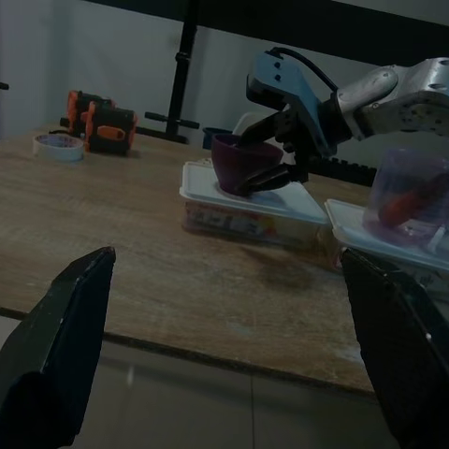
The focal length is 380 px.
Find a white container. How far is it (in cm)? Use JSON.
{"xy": [282, 215], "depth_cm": 46.9}
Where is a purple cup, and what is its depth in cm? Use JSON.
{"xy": [235, 163], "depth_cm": 45.4}
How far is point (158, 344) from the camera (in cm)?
29.5
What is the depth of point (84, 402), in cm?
7.8
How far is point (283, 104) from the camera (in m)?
0.370
